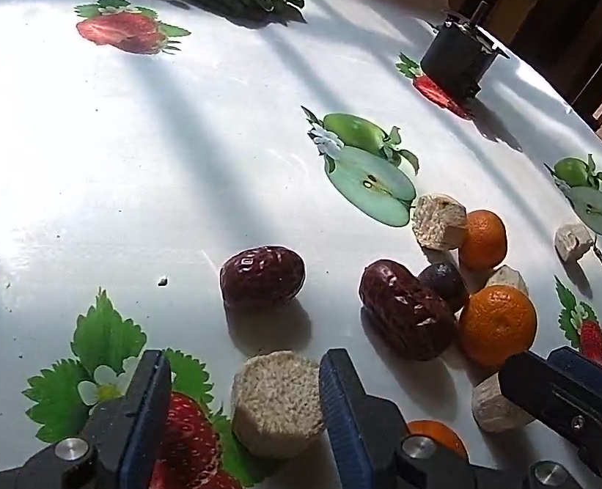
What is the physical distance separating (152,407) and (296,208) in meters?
0.122

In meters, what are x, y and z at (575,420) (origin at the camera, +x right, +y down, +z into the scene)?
(0.092, 0.056, 0.120)

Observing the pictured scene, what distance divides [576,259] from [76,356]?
30.9 cm

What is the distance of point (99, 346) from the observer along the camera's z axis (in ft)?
0.416

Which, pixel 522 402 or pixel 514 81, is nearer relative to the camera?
pixel 522 402

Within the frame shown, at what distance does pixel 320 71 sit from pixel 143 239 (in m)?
0.198

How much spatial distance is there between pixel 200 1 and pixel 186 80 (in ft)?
0.409

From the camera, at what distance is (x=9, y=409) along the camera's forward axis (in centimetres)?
10.2

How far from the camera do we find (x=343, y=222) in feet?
0.677

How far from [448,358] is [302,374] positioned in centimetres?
8.5

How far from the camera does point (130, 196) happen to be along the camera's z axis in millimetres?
167

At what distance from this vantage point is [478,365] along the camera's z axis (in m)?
0.188

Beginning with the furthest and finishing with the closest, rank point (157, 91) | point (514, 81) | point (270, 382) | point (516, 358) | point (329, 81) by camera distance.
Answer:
1. point (514, 81)
2. point (329, 81)
3. point (157, 91)
4. point (516, 358)
5. point (270, 382)

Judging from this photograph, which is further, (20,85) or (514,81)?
(514,81)

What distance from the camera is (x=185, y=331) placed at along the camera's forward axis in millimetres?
143

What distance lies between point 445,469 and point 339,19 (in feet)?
1.331

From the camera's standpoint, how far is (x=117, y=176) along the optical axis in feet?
0.558

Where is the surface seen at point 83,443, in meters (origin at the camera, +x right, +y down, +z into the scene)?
(-0.041, 0.039, 0.074)

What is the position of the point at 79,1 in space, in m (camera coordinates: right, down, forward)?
(-0.147, -0.169, 0.249)

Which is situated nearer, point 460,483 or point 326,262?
point 460,483

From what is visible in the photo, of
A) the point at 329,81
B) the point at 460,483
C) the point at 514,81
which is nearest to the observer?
the point at 460,483

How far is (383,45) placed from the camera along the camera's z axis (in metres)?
0.388

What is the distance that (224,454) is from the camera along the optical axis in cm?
12.3
